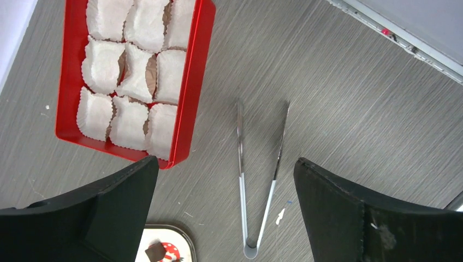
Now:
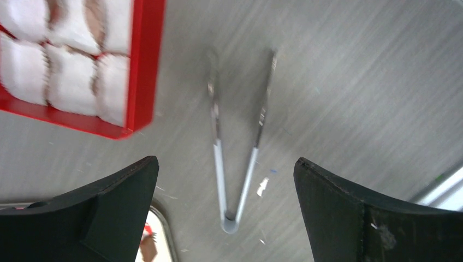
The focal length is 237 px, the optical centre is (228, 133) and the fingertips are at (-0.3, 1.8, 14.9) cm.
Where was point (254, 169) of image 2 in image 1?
[272, 200]
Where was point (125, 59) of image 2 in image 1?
[170, 106]
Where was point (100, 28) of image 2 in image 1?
[155, 84]
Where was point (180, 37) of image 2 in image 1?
[214, 91]
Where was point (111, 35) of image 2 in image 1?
[161, 89]
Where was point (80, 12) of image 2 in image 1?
[141, 73]
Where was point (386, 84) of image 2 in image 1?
[383, 129]
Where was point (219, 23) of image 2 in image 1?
[245, 81]
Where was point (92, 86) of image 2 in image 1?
[143, 127]
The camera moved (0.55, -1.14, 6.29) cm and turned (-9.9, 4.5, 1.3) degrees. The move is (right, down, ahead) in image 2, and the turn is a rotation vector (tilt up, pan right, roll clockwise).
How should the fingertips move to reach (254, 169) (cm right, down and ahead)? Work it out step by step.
In image 1: (272, 200)
Lens distortion: small
Without the rotation = (272, 200) rotated by (9.9, -4.5, -1.3) degrees = (253, 156)
Parallax in y = 156 - 169 = -13 px
Pixels from centre = 156 - 133 = 23 px
Depth = (focal length × move down - pixels from centre × move ahead) / parallax = (237 × (-1.14) - 23 × 6.29) / (-13) = (-270.18 - 144.67) / (-13) = -414.85 / (-13) = 31.9 cm
Right of the camera = (x - centre x) × depth / focal length = (254 - 228) × 31.9 / 237 = 3.5 cm
Down from the camera = (y - centre y) × depth / focal length = (169 - 133) × 31.9 / 237 = 4.8 cm
From the fingertips = (right, down, depth) - fingertips = (3.5, 4.8, 31.9) - (-0.3, 1.8, 14.9) = (3.8, 3.0, 17.0) cm
Between the fingers? no
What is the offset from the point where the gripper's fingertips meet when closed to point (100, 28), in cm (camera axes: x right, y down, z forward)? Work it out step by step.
In image 1: (155, 84)
Lens distortion: small
Without the rotation = (155, 84) rotated by (9.9, -4.5, -1.3) degrees = (128, 39)
Parallax in x = 128 - 100 = 28 px
Pixels from centre = 128 - 228 = -100 px
Depth = (focal length × move right - pixels from centre × move ahead) / parallax = (237 × 0.55 - (-100) × 6.29) / 28 = (130.35 - (-629)) / 28 = 759.35 / 28 = 27.1 cm
Right of the camera ≈ -14.9 cm
Down from the camera ≈ -12.3 cm
From the fingertips = (right, down, depth) - fingertips = (-14.9, -12.3, 27.1) - (-0.3, 1.8, 14.9) = (-14.6, -14.1, 12.2) cm
Between the fingers? no
